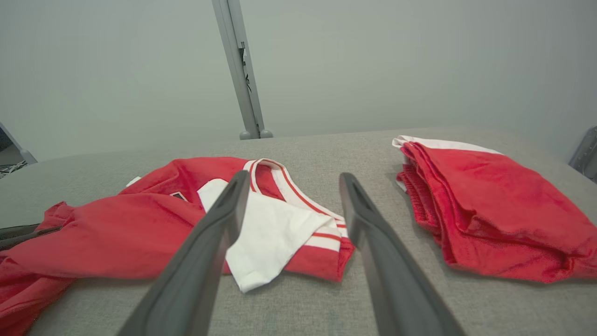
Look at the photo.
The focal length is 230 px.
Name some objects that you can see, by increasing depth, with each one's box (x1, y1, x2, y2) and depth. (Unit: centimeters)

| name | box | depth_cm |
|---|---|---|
| folded red garment | [393, 136, 597, 283] | 17.4 |
| red and white jacket | [0, 157, 354, 335] | 20.5 |

